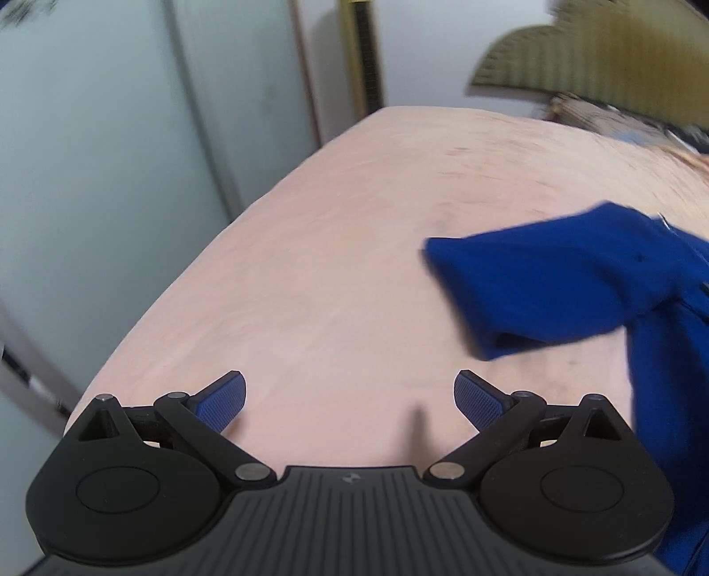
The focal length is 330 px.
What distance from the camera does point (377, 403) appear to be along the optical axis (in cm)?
18.7

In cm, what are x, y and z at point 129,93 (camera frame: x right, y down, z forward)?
(-47.0, -42.8, 48.9)

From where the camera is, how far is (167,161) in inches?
25.78

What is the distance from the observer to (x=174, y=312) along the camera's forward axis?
26.8cm

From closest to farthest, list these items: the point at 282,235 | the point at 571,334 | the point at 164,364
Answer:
the point at 571,334
the point at 164,364
the point at 282,235

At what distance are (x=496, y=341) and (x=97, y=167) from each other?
708 mm

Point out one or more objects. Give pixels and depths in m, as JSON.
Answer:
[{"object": "blue garment", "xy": [576, 292], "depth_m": 0.217}, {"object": "pink bed", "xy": [336, 266], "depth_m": 0.284}]

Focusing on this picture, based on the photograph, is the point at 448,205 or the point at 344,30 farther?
the point at 344,30

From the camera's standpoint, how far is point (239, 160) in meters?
0.901

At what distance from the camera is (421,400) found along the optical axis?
184mm

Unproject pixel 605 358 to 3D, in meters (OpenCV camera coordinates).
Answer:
(0.181, 0.045, 0.179)

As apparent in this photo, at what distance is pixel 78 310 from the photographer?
472 millimetres

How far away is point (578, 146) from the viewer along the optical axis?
472 millimetres

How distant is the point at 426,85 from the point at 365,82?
335mm

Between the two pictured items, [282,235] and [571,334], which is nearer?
[571,334]

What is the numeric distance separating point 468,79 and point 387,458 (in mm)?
1490

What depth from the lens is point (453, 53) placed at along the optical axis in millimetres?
1074

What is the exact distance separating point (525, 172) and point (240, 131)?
2.708 ft
